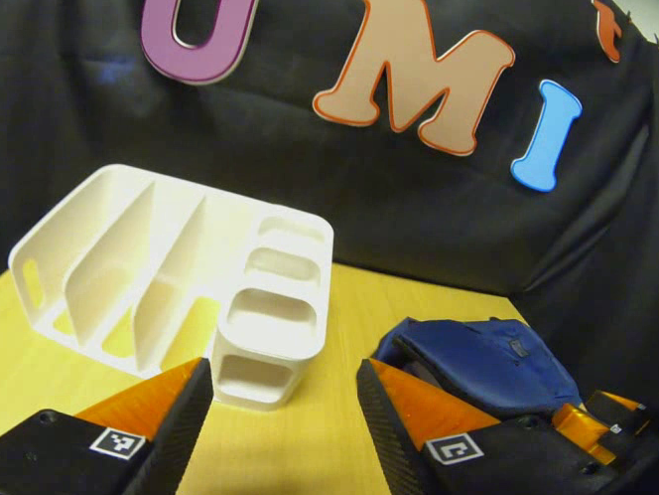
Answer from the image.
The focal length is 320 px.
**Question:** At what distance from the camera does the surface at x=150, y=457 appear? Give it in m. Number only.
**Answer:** 0.059

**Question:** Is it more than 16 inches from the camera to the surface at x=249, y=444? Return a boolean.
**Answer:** False

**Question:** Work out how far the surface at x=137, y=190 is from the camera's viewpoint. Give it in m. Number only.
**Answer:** 0.367

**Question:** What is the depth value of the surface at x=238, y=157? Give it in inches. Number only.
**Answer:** 19.0

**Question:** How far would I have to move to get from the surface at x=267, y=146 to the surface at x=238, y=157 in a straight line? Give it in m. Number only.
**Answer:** 0.052

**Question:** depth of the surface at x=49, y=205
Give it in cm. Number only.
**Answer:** 43.3

